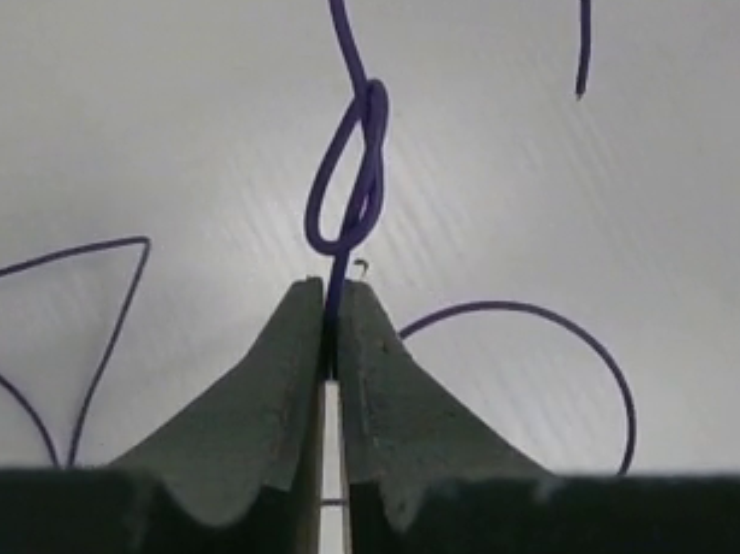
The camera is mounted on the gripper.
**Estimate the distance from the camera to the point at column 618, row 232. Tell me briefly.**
31.9 cm from the camera.

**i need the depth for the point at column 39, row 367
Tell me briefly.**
It's about 27.9 cm away.

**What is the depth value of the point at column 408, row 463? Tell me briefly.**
7.8 cm.

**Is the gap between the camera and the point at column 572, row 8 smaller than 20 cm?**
no

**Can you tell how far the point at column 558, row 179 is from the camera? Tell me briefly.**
It's 31.5 cm away.

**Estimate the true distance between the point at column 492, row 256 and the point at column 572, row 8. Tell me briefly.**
I'd say 8.9 cm.

